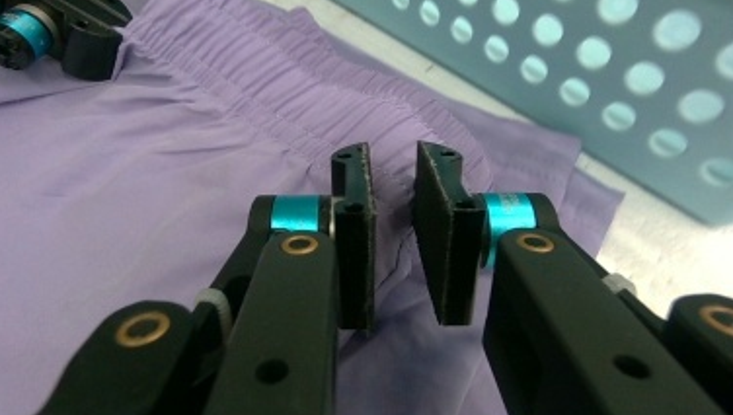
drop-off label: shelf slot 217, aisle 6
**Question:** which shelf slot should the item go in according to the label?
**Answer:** slot 217

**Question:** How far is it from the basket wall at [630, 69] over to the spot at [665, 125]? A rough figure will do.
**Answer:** 0.02 metres

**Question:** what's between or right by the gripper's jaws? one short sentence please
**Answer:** the jaws are at a bunched-up part of the purple fabric.

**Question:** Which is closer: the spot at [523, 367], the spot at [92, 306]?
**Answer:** the spot at [523, 367]

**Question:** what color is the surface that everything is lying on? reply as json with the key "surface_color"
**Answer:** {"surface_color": "white"}

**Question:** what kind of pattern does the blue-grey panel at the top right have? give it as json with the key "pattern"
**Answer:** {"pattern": "rows of round holes"}

